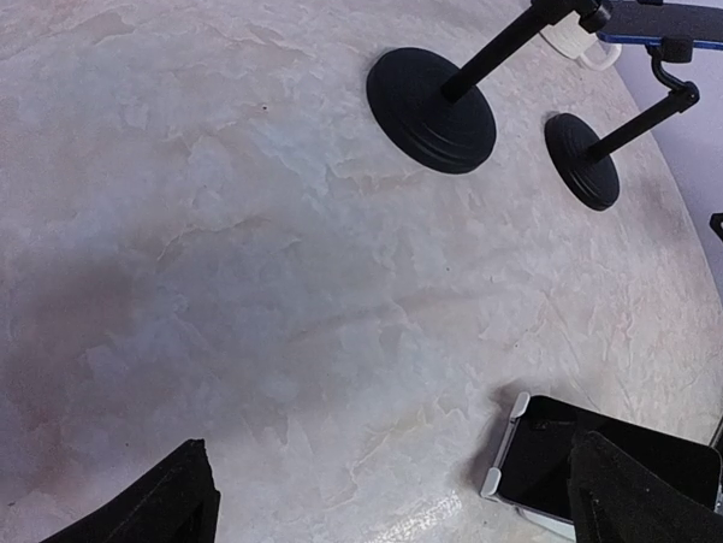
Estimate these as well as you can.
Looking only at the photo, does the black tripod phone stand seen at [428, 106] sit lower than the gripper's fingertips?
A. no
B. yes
A. no
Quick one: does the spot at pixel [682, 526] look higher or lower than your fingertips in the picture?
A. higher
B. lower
B. lower
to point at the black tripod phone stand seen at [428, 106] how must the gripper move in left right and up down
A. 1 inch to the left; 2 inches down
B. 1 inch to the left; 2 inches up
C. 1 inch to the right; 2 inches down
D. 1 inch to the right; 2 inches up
D. 1 inch to the right; 2 inches up
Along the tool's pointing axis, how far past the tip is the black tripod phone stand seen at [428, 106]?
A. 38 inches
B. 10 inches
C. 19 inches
B. 10 inches
